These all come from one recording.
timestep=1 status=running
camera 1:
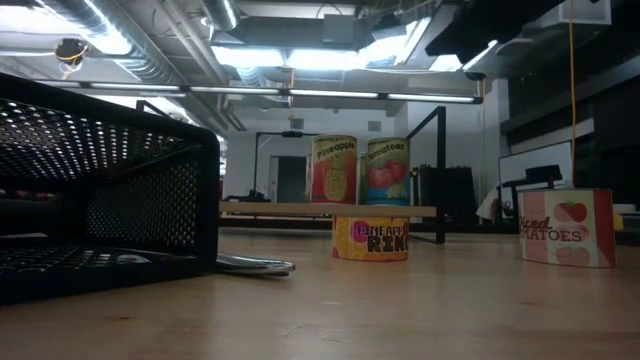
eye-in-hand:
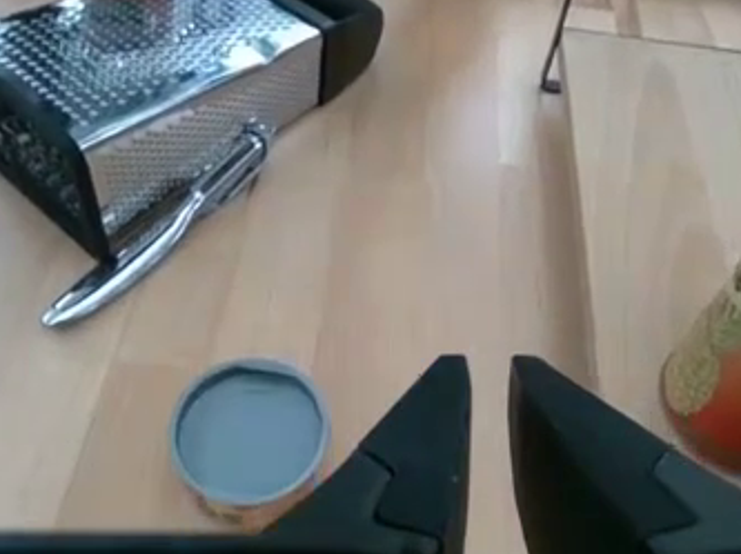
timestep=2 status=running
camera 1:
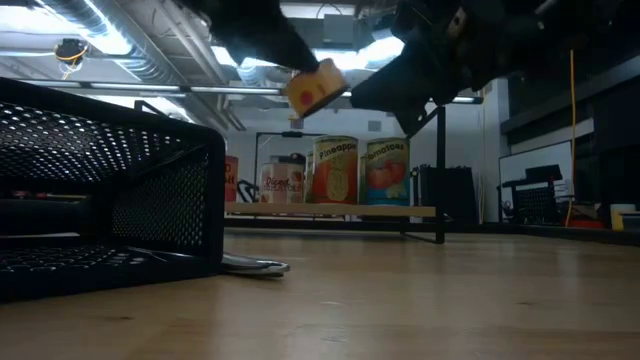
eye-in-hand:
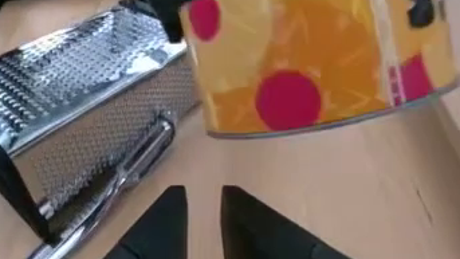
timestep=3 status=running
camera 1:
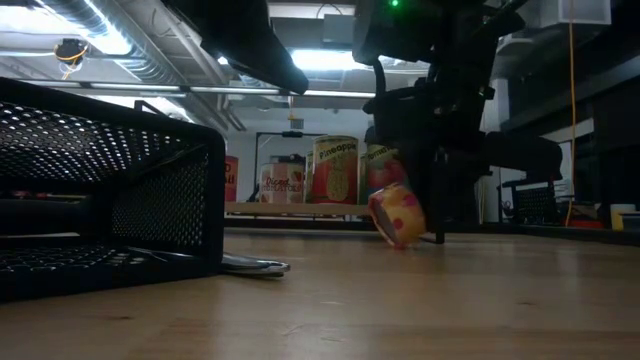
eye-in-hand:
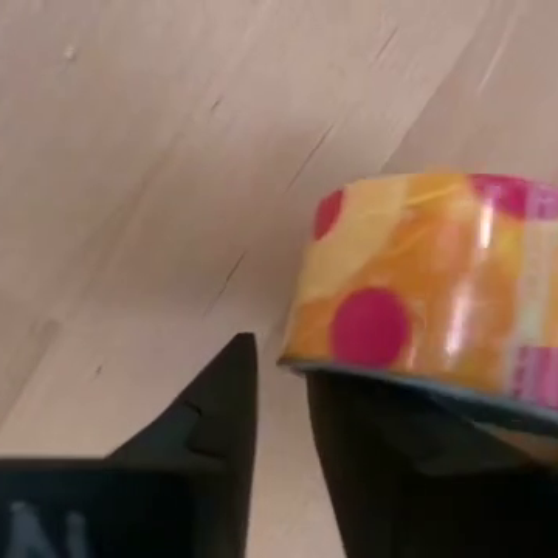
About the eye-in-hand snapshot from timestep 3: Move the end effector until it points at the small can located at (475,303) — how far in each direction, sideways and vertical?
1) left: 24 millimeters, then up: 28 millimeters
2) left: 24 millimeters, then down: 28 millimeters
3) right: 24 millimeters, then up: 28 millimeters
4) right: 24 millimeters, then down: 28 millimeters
3
